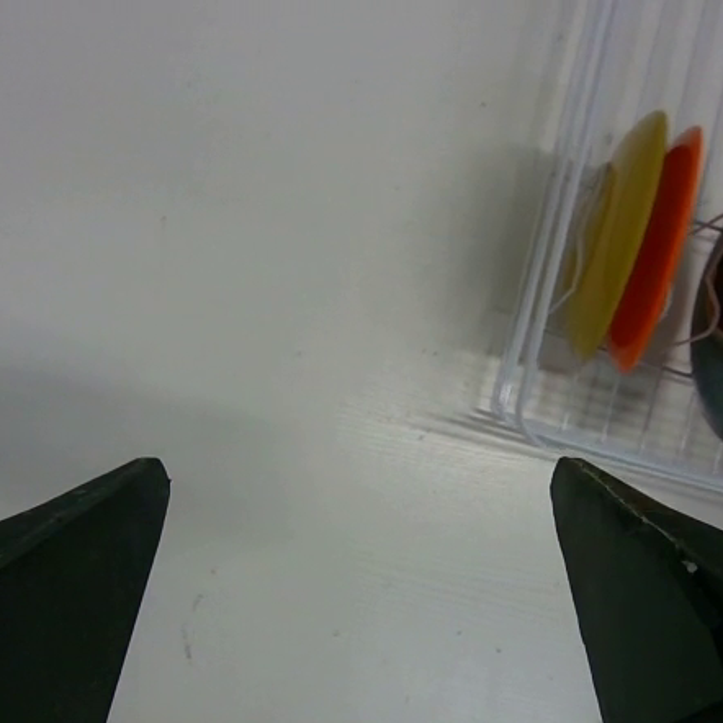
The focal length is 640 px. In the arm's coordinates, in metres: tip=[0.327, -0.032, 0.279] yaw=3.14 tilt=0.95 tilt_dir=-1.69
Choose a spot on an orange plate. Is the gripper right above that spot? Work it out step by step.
Orange plate: pixel (658, 260)
Spot straight below the gripper: (306, 450)
Offset right in the image ≈ 0.169 m
Offset up in the image ≈ 0.094 m
Image right, in the arm's axes = (cos(yaw), sin(yaw)) = (cos(3.14), sin(3.14)) = (-1.000, 0.002)
Image up, in the arm's axes = (-sin(yaw), cos(yaw)) = (-0.002, -1.000)
Move = offset right × image right + offset up × image up = 0.169 × (-1.000, 0.002) + 0.094 × (-0.002, -1.000) = (-0.169, -0.094) m
Target = tip + move = (0.327, -0.032) + (-0.169, -0.094) = (0.158, -0.126) m
Length of the move = √((-0.169)² + (-0.094)²) = 0.193 m
Lined up (within 0.02 m)? 0.193 ≥ 0.02, so no
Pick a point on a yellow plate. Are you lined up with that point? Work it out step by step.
Yellow plate: pixel (614, 229)
Spot straight below the gripper: (306, 450)
Offset right in the image ≈ 0.150 m
Offset up in the image ≈ 0.112 m
Image right, in the arm's axes = (cos(yaw), sin(yaw)) = (cos(3.14), sin(3.14)) = (-1.000, 0.002)
Image up, in the arm's axes = (-sin(yaw), cos(yaw)) = (-0.002, -1.000)
Move = offset right × image right + offset up × image up = 0.150 × (-1.000, 0.002) + 0.112 × (-0.002, -1.000) = (-0.150, -0.112) m
Target = tip + move = (0.327, -0.032) + (-0.150, -0.112) = (0.177, -0.144) m
Length of the move = √((-0.150)² + (-0.112)²) = 0.187 m
Lined up (within 0.02 m)? 0.187 ≥ 0.02, so no
